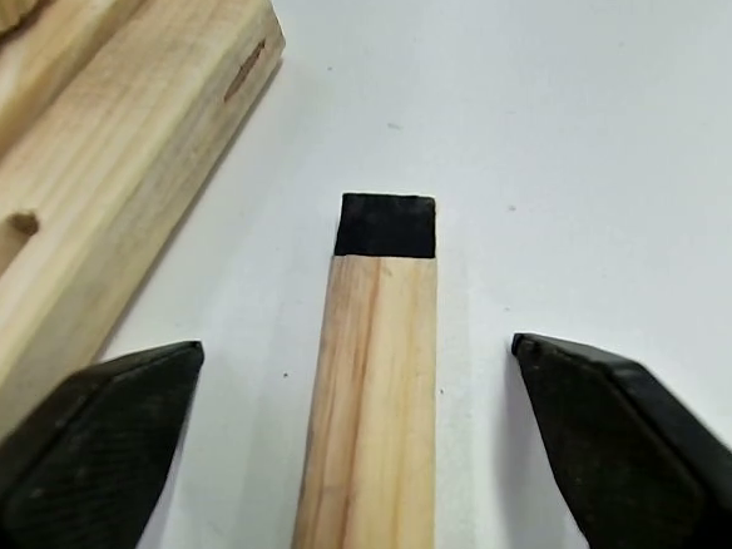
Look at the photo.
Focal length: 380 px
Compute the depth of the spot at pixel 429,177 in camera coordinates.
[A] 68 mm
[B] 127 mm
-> [B]
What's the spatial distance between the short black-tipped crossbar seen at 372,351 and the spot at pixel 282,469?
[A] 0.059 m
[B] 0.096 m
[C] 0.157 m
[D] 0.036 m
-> [D]
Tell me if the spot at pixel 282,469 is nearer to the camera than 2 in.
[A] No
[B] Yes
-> [A]
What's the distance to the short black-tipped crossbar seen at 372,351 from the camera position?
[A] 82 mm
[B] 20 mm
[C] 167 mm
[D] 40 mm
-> [A]
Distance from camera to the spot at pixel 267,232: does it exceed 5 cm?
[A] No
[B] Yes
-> [B]
